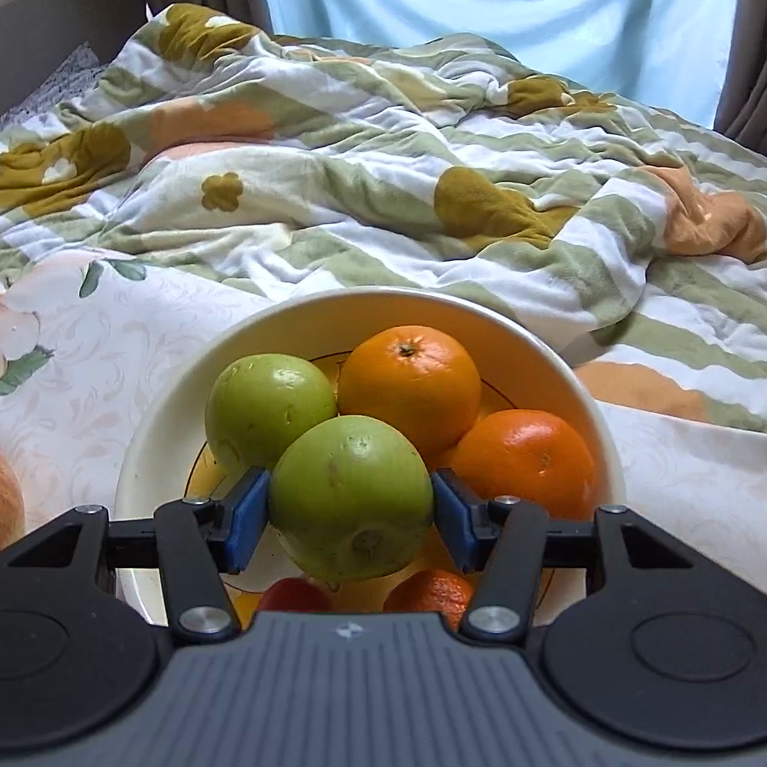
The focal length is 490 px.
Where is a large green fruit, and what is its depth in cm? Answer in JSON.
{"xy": [349, 495], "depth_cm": 11.9}
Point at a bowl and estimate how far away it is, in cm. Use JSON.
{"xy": [170, 462], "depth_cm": 20.3}
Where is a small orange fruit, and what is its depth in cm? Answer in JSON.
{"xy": [522, 454], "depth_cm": 15.9}
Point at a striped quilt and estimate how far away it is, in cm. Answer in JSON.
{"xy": [697, 284], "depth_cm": 52.3}
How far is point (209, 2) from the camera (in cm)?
111.2
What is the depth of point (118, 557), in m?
0.086
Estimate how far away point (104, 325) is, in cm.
28.9
